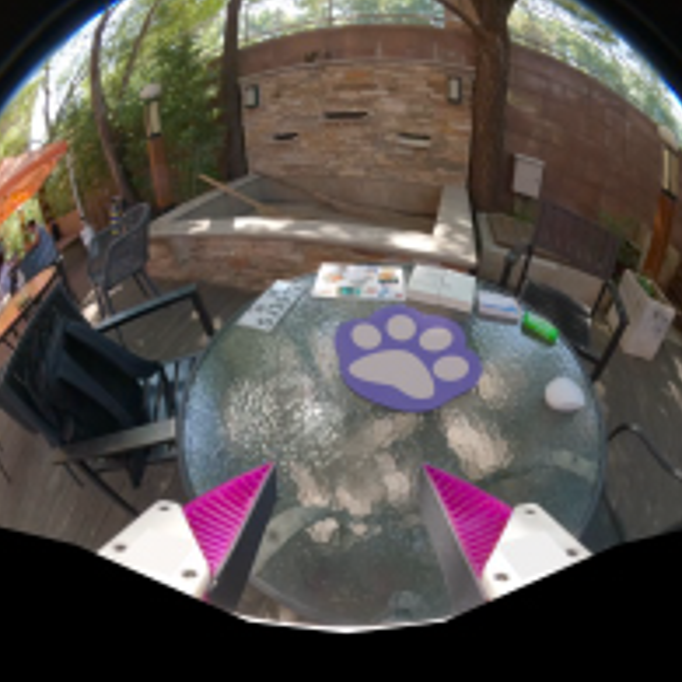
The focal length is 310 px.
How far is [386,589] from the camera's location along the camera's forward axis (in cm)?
26.4

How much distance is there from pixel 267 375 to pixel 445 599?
0.449 m

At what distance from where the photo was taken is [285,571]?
283 millimetres

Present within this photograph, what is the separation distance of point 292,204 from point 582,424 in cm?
368.1

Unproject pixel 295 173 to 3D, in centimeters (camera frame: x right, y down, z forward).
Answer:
(-54.9, -201.7, 325.0)

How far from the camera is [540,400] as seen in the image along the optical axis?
45.6 centimetres

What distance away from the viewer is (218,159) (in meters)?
2.966

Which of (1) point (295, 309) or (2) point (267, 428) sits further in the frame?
(1) point (295, 309)

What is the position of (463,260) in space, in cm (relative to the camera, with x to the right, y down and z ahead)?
(61.5, -41.3, 142.8)

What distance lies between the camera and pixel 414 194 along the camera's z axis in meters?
2.991

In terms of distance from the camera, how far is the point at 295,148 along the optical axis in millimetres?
3037

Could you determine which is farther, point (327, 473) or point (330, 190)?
point (330, 190)

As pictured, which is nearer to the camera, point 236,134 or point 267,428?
point 267,428

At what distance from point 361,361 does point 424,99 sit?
311.2 cm

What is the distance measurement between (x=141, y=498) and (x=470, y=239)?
2182 mm

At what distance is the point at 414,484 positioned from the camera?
370mm

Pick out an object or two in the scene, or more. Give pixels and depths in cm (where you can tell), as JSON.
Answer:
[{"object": "low stone wall", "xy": [288, 229], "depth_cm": 173.2}, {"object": "round glass table", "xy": [288, 421]}]

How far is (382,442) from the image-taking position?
421mm
